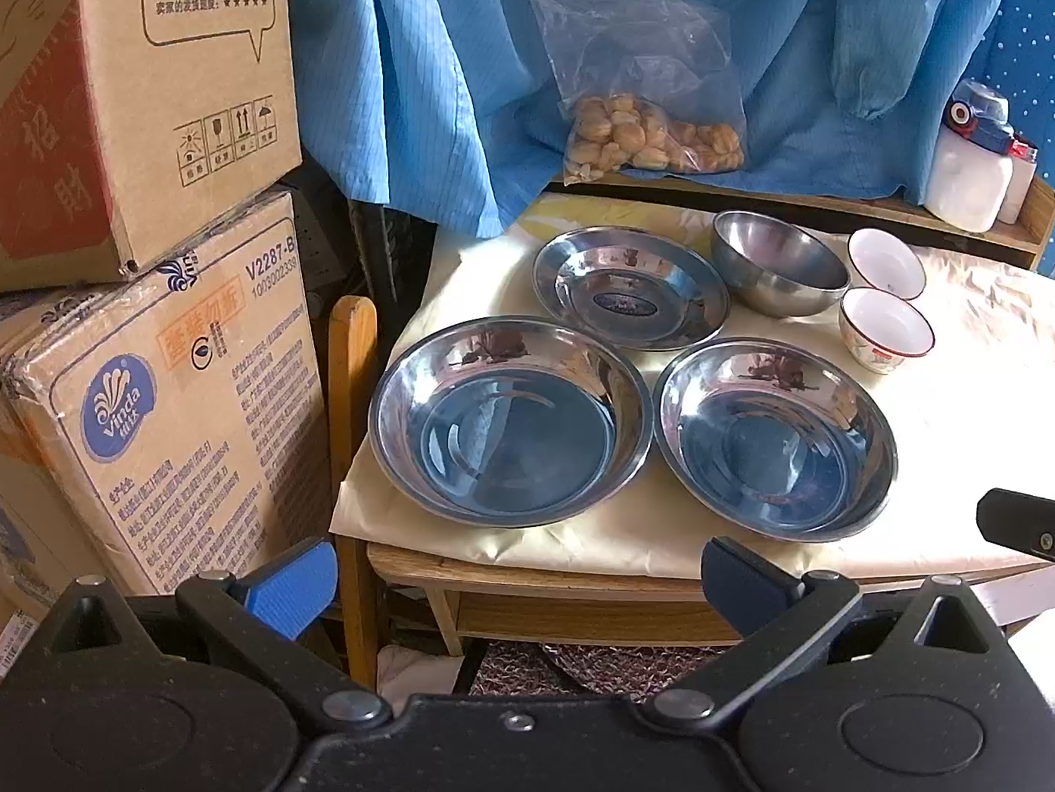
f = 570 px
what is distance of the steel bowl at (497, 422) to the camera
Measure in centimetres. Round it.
Looks like 36 cm.

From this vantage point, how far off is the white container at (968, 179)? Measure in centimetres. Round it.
Maybe 42 cm.

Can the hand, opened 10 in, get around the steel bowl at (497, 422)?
yes

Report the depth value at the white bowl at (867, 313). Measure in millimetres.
Depth: 423 mm.

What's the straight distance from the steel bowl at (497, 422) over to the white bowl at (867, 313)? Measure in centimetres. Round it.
It comes to 33 cm.

